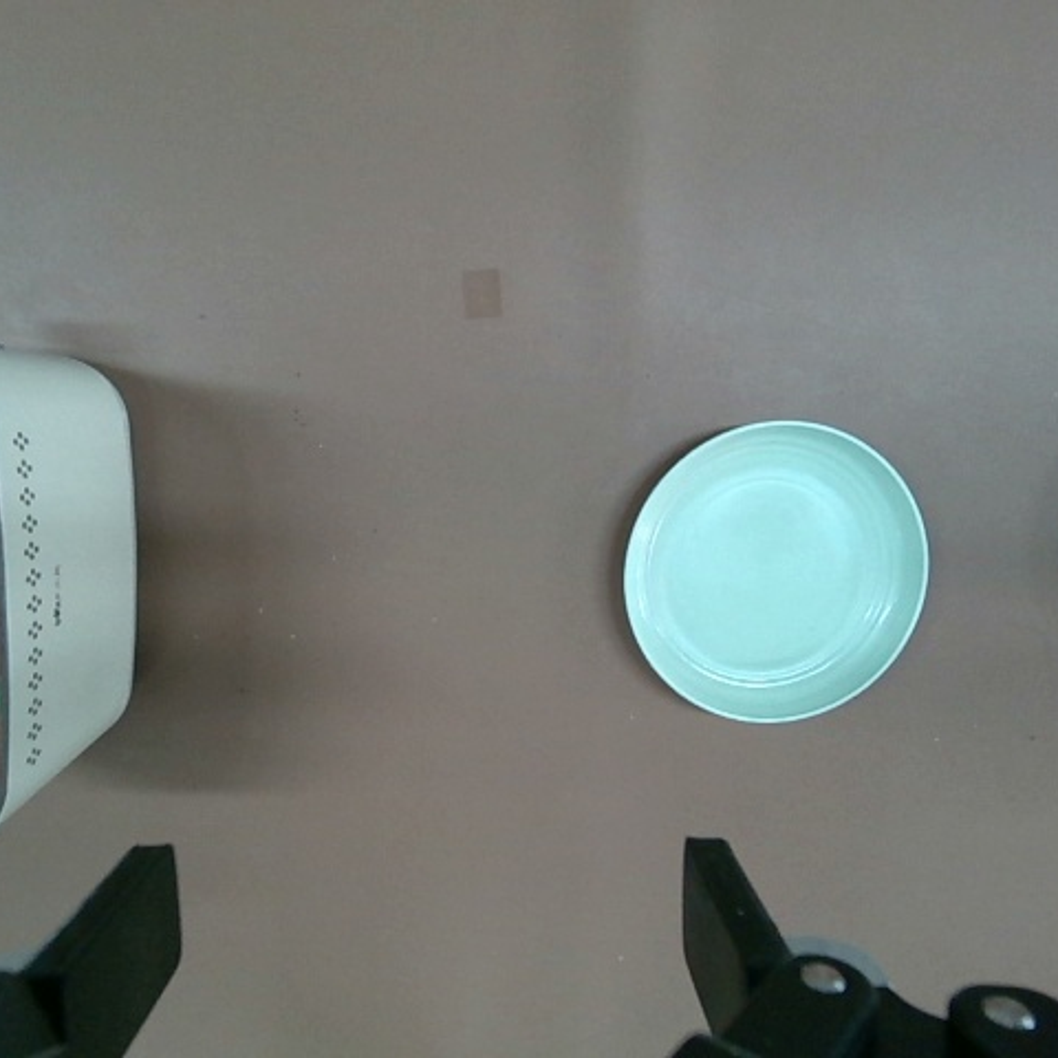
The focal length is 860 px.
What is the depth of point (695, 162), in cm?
53.1
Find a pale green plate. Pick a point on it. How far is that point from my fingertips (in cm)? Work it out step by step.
Where the fingertips would meet: at (436, 861), depth ≈ 16.4 cm
Pale green plate: at (779, 545), depth ≈ 56.2 cm
Ahead = object depth − fingertip depth = 56.2 − 16.4 = 39.8 cm
Right of the fingertips ≈ 20.1 cm
Down from the fingertips ≈ -5.8 cm
Straight-line distance = √(ahead² + right² + down²) = √(39.8² + 20.1² + (-5.8)²) = 45.0 cm
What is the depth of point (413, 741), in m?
0.58
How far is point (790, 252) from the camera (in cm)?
54.1
